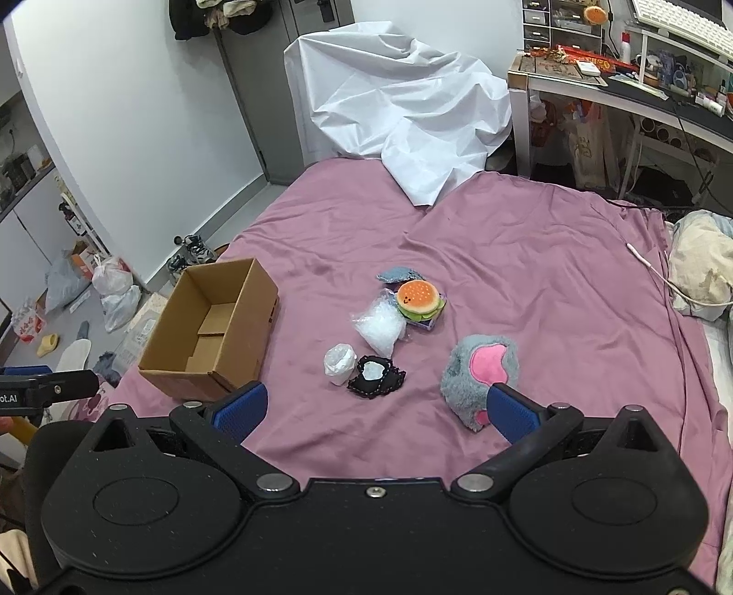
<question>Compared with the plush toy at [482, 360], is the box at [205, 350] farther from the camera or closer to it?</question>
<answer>farther</answer>
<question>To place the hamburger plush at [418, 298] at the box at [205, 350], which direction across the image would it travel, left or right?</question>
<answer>left</answer>
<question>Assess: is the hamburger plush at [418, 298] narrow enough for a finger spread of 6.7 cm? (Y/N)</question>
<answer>Y</answer>
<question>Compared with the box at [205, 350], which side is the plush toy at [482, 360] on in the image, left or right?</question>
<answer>right</answer>
